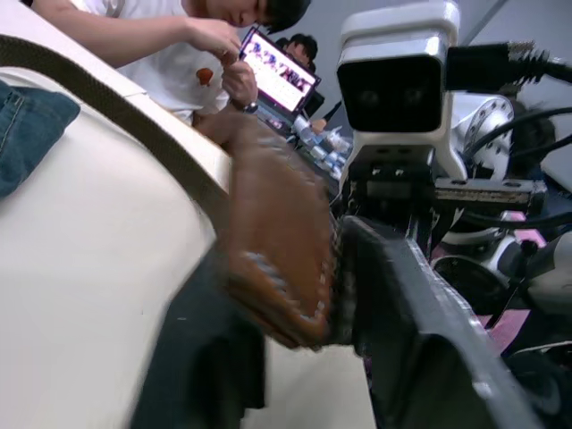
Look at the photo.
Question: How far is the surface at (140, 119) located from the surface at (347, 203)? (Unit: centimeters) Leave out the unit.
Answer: 10.3

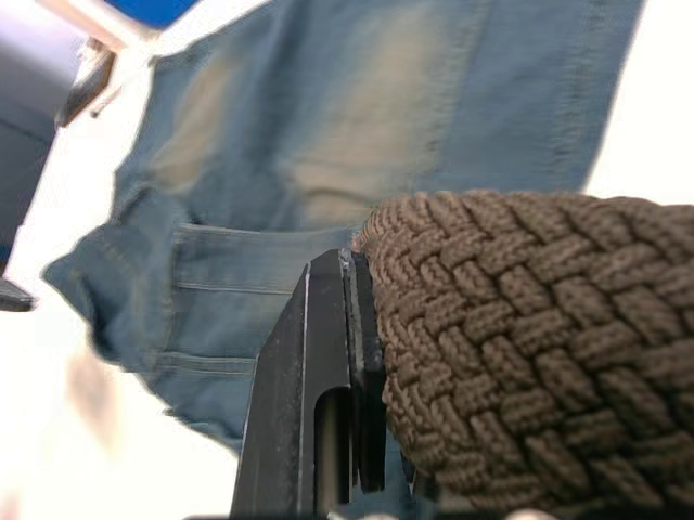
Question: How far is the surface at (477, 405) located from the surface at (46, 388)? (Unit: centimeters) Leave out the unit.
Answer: 58.2

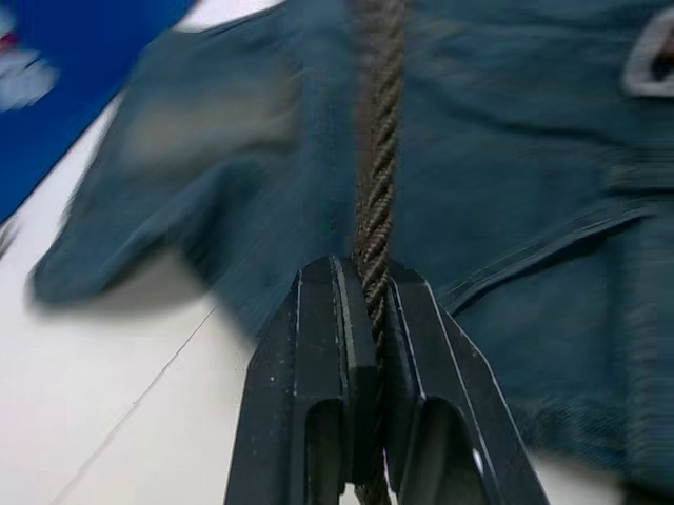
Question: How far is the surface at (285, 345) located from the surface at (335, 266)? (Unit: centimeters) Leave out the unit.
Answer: 2.2

